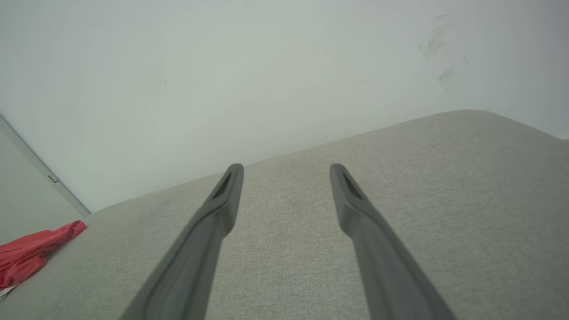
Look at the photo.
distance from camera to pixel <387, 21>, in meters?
Pixel <387, 21> sits about 0.522 m away.
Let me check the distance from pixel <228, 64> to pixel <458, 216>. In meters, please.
Around 0.594 m, point to point.
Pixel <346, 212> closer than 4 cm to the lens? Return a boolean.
false
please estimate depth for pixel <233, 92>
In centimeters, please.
62.4 cm or so.
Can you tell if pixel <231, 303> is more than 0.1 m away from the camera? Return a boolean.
true
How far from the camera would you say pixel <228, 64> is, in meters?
I'd say 0.591 m.
